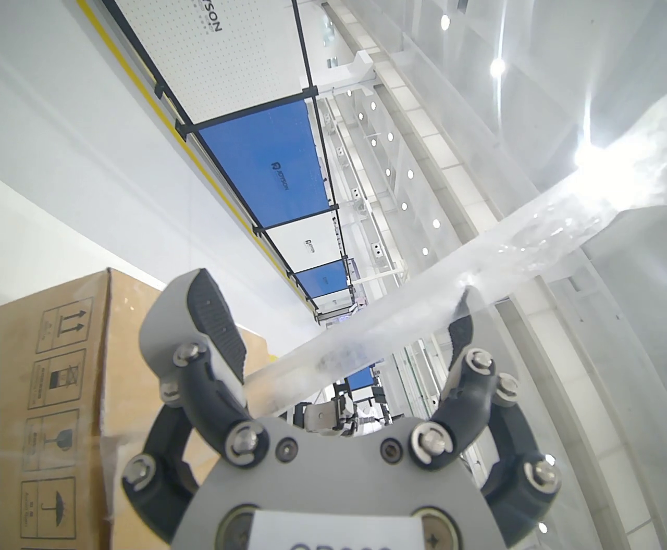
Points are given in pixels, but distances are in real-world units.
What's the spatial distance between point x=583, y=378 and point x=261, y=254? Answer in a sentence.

distance from point x=583, y=378 to point x=261, y=254 is roughly 6.09 metres

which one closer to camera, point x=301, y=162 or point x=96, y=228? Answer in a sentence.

From the camera's viewpoint, the closer of point x=301, y=162 and point x=96, y=228 is point x=96, y=228.

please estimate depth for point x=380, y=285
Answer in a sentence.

The depth at point x=380, y=285 is 7.98 metres.

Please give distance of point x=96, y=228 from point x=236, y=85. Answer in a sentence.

The real-world distance between point x=96, y=228 and point x=236, y=85 is approximately 1.52 metres.

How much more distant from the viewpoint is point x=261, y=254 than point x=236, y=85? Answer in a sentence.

The depth gap between point x=236, y=85 and the farther point x=261, y=254 is 1.63 metres.

